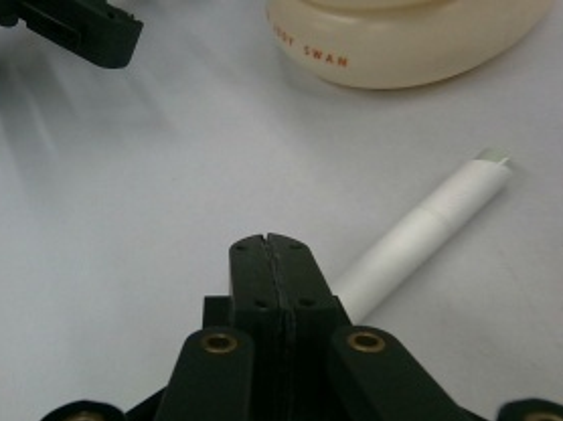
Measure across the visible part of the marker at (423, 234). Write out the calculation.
Physical span ≈ 1.3 cm
Edge pixels: (407, 215), (438, 250)
Apparent span = √((438 - 407)² + (250 - 215)²) = 47 px
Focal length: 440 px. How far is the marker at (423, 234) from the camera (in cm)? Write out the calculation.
Distance = focal length · physical span / apparent span = 440 · 1.3 / 47 = 12.2 cm
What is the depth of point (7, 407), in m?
0.146
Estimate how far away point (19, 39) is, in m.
0.276
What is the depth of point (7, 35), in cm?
28.4
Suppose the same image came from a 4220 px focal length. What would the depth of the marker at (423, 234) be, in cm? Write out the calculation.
Distance = focal length · physical span / apparent span = 4220 · 1.3 / 47 = 116.7 cm
